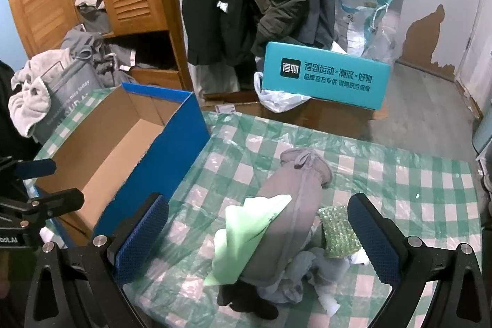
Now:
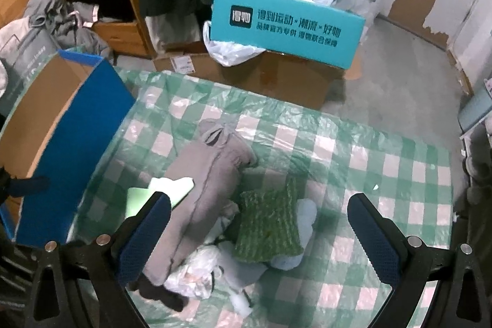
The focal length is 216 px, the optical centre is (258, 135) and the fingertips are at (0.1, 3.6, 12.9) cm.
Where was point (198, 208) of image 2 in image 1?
[299, 217]
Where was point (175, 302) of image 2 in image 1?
[270, 311]
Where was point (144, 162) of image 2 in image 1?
[228, 190]
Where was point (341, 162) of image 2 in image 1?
[390, 179]
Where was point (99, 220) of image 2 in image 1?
[182, 242]
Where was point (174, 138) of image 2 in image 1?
[254, 168]
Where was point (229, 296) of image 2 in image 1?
[318, 297]
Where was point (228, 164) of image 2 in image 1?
[316, 181]
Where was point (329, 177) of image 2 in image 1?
[383, 192]
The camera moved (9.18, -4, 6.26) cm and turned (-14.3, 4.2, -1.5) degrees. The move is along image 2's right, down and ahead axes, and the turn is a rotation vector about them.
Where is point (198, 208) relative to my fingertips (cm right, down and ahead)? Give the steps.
Same point in image 1: (299, 217)
Lens distortion: too large to triangulate
Depth ≈ 21.1 cm
Right of the camera ≈ -6.3 cm
Down from the camera ≈ 7.7 cm
From the fingertips = (right, down, depth) − fingertips = (-6.3, 7.7, 21.1) − (0.1, 3.6, 12.9) = (-6.4, 4.1, 8.2) cm
Would the fingertips close on that exact spot? no
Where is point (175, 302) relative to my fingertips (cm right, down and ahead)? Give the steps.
Same point in image 1: (270, 311)
Lens distortion: too large to triangulate
Depth ≈ 18.7 cm
Right of the camera ≈ -10.0 cm
Down from the camera ≈ 20.1 cm
From the fingertips = (right, down, depth) − fingertips = (-10.0, 20.1, 18.7) − (0.1, 3.6, 12.9) = (-10.1, 16.5, 5.8) cm
Would the fingertips close on that exact spot? no
